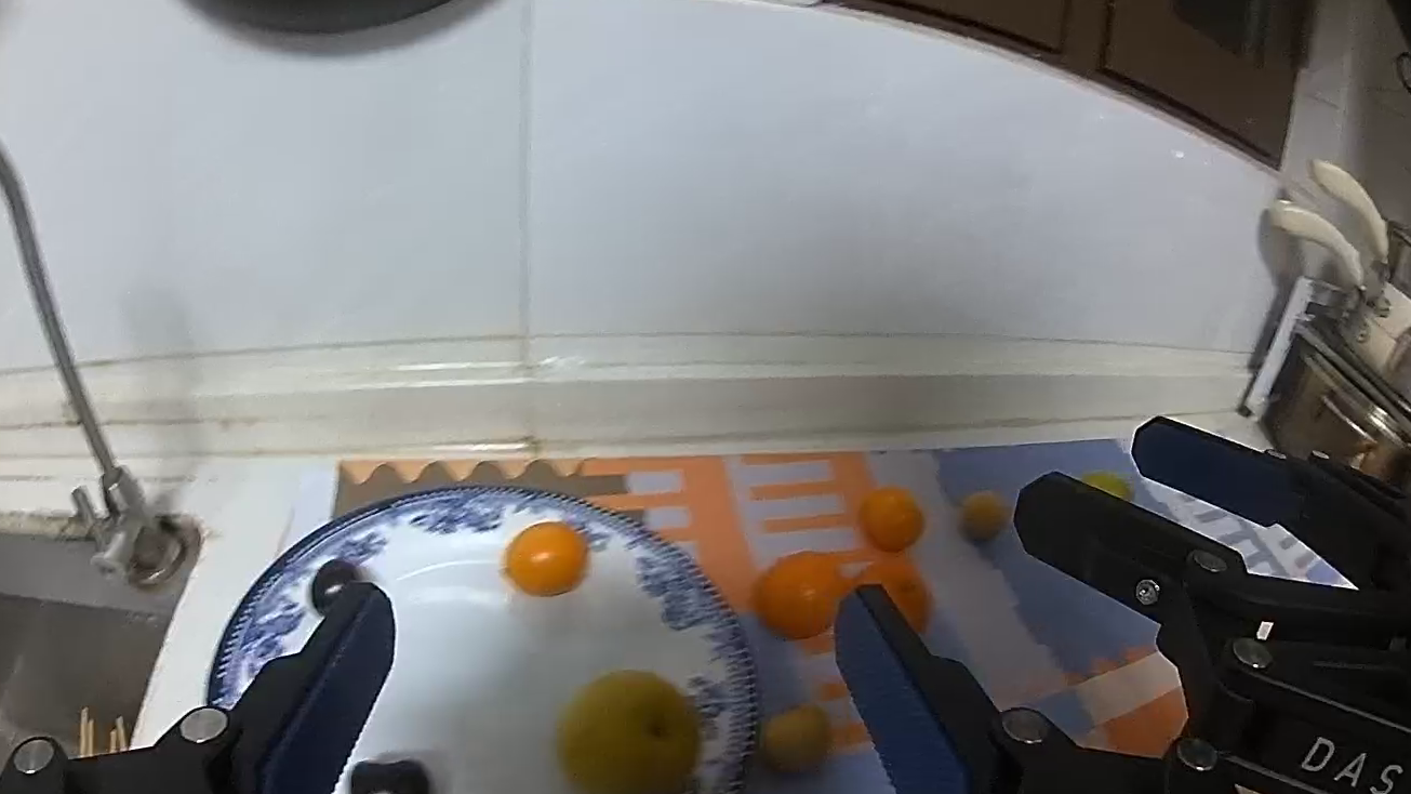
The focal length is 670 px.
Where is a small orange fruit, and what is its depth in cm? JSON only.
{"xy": [548, 556], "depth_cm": 27.6}
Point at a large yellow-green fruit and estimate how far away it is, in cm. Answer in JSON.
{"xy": [628, 736], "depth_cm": 18.8}
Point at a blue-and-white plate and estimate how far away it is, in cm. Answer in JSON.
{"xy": [675, 577], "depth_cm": 28.6}
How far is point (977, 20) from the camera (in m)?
0.330
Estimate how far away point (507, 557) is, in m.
0.278
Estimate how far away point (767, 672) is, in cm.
25.8
